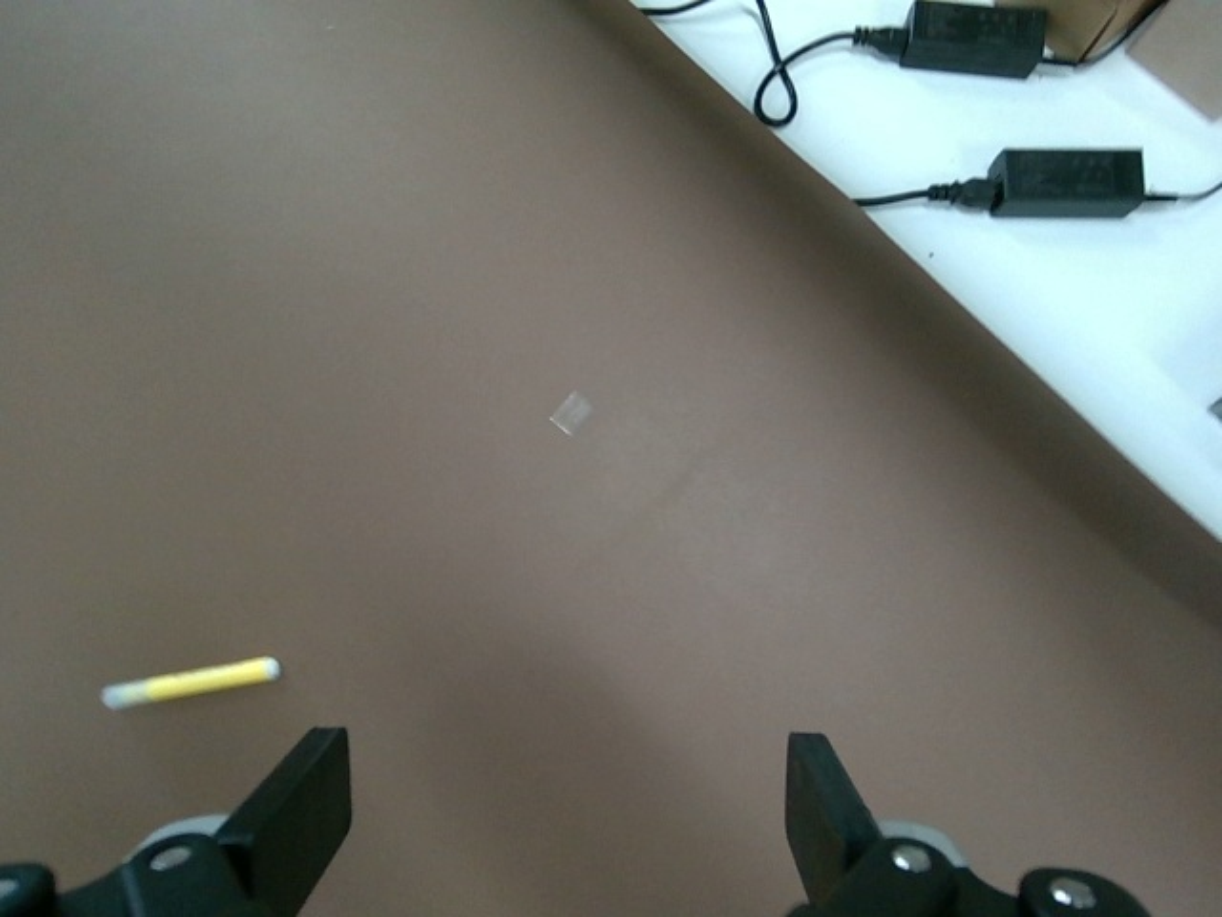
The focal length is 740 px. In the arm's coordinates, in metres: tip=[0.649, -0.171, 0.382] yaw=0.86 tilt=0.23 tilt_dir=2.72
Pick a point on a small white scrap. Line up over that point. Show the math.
Small white scrap: at (575, 411)
Where the gripper would land: (641, 619)
Error right in the picture ≈ -0.048 m
Error up in the picture ≈ 0.160 m
Picture right, in the arm's axes = (cos(yaw), sin(yaw)) = (cos(0.86), sin(0.86)) = (0.652, 0.758)
Picture up, in the arm's axes = (-sin(yaw), cos(yaw)) = (-0.758, 0.652)
Move = error right × picture right + error up × picture up = -0.048 × (0.652, 0.758) + 0.160 × (-0.758, 0.652) = (-0.153, 0.068) m
New position = tip + move = (0.649, -0.171) + (-0.153, 0.068) = (0.496, -0.103) m
Distance to move = √((-0.153)² + 0.068²) = 0.167 m
Already lined up (within 0.02 m)? 0.167 ≥ 0.02, so no
